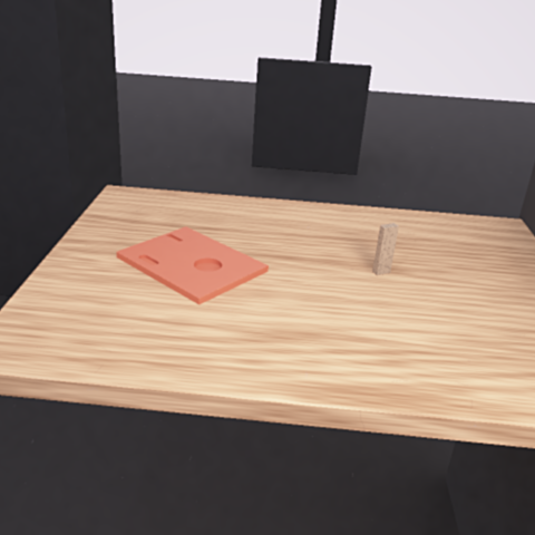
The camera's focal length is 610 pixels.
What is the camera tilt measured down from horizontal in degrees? 28
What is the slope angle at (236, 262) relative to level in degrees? 0
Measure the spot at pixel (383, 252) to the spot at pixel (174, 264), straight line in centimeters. 28
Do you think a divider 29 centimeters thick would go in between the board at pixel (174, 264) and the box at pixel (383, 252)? nope
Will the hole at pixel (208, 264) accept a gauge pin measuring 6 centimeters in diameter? nope
